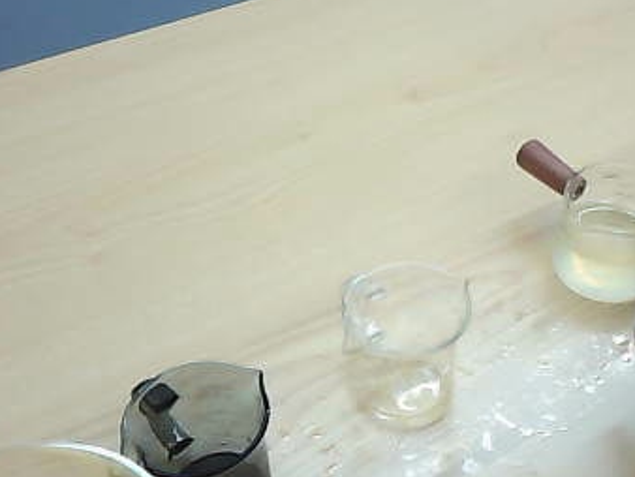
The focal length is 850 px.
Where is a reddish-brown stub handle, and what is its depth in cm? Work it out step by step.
Pixel: (538, 160)
Edge pixels: (520, 147), (568, 181)
Size in the image = √((568 - 520)² + (181 - 147)²) = 59 px
Actual size ≈ 3.7 cm
Depth = focal length × actual size / size in the image = 850 × 3.7 / 59 = 53.3 cm
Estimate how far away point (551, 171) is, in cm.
50.1
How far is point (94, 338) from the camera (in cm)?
45.8
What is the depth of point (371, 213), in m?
0.536
